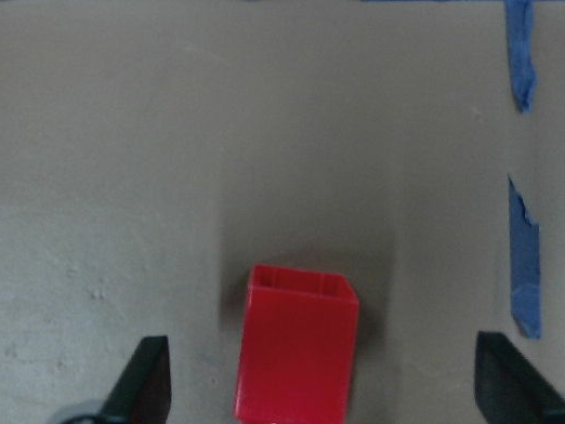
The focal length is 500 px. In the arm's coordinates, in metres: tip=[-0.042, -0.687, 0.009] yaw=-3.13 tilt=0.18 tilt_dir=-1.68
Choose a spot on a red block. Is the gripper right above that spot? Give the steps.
Red block: pixel (298, 355)
Spot straight below the gripper: (319, 345)
Gap right in the picture ≈ -0.008 m
Gap up in the picture ≈ 0.003 m
Picture right, in the arm's axes = (cos(yaw), sin(yaw)) = (cos(-3.13), sin(-3.13)) = (-1.000, -0.012)
Picture up, in the arm's axes = (-sin(yaw), cos(yaw)) = (0.012, -1.000)
Move = gap right * picture right + gap up * picture up = -0.008 * (-1.000, -0.012) + 0.003 * (0.012, -1.000) = (0.008, -0.003) m
Target = tip + move = (-0.042, -0.687) + (0.008, -0.003) = (-0.034, -0.690) m
Distance to move = sqrt(0.008^2 + (-0.003)^2) = 0.009 m
Lined up (within 0.02 m)? 0.009 < 0.02, so yes
